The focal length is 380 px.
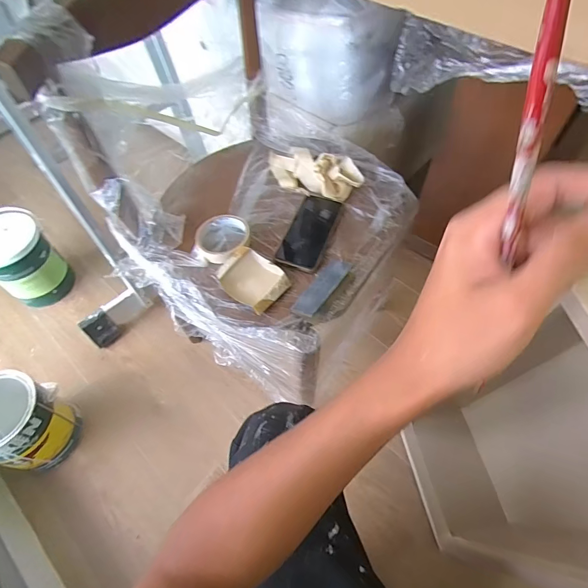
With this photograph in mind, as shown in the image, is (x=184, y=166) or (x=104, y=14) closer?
(x=104, y=14)

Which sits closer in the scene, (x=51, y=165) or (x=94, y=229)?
(x=51, y=165)

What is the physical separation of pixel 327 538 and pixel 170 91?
3.061 ft

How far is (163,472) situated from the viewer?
2.921 ft

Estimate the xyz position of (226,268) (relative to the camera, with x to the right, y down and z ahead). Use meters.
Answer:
(-0.107, -0.040, 0.597)

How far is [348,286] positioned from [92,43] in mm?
458

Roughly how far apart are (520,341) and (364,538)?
2.722 feet

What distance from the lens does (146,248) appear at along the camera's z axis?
0.643m

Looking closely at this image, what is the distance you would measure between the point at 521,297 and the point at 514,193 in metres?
0.047

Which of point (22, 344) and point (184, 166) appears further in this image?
point (22, 344)

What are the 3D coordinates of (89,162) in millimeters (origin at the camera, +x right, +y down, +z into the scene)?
(-283, -182, 520)

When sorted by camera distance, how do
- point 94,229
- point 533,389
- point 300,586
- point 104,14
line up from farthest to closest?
point 94,229, point 533,389, point 104,14, point 300,586

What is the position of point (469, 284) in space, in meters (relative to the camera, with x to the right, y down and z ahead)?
(0.089, -0.005, 0.189)

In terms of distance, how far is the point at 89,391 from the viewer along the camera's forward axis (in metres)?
0.952

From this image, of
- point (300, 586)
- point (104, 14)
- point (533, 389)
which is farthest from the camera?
point (533, 389)

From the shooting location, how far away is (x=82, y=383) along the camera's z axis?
956 mm

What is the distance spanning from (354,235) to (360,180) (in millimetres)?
104

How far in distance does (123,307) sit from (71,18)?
710 millimetres

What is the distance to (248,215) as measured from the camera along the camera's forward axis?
680 millimetres

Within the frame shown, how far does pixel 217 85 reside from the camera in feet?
3.054

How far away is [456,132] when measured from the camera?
0.908 m

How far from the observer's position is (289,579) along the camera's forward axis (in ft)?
1.311

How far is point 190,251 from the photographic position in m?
0.645
